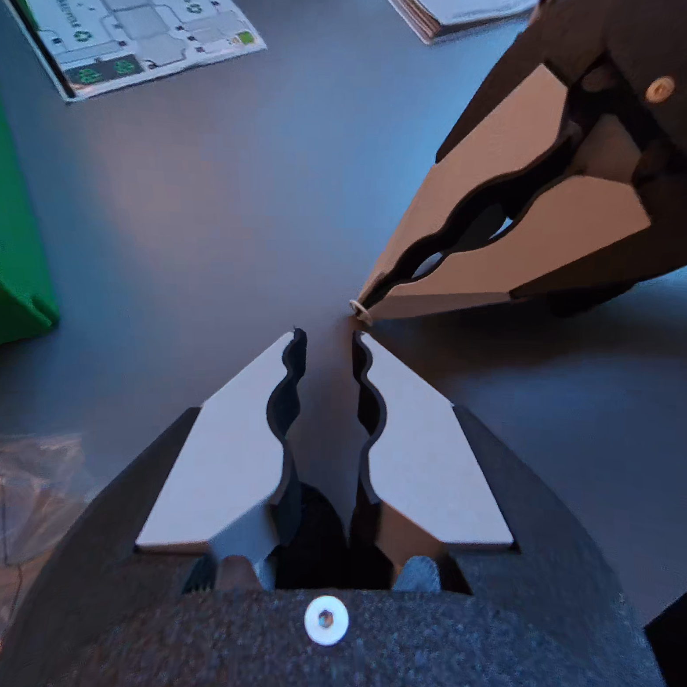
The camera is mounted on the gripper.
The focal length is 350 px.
Question: Guess how far the surface at column 294, row 75 is from the lens. Spell it out.
Answer: two hundred twenty-nine millimetres

Question: Report the depth value at the surface at column 478, row 212. Spell it out.
Answer: one hundred forty-seven millimetres

Question: distance camera the surface at column 486, row 413
Spell it out.
Answer: one hundred sixty-three millimetres

Question: The surface at column 461, row 573 — depth? Spell it out.
Answer: fifty-seven millimetres

Question: Distance between the surface at column 640, row 316 and the surface at column 478, row 212 please
Spell it out.
Answer: one hundred twenty-six millimetres

